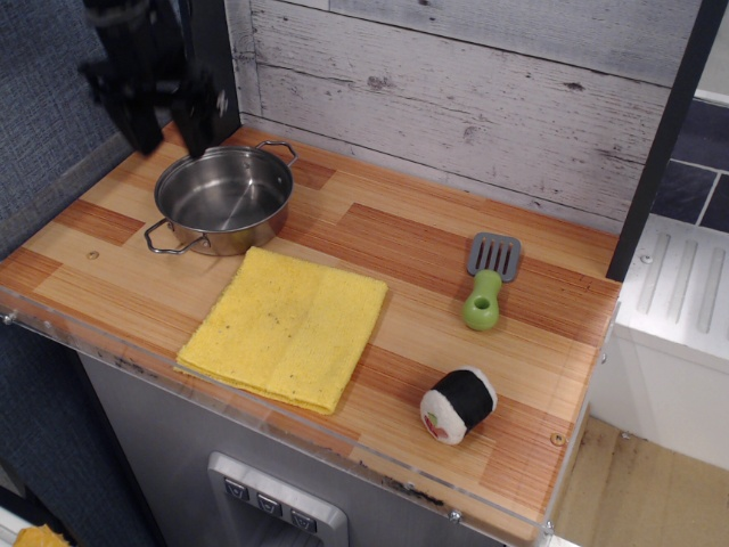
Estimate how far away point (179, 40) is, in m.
0.461
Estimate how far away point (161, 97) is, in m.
0.461
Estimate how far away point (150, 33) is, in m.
0.432
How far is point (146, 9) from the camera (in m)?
0.416
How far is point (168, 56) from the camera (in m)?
0.452
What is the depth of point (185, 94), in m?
0.449
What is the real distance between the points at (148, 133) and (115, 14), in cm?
10.3
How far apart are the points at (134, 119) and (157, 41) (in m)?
0.065
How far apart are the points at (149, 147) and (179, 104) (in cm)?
6.9
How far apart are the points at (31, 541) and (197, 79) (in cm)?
28.6
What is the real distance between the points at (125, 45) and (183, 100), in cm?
4.7
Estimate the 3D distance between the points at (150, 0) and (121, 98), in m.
0.072
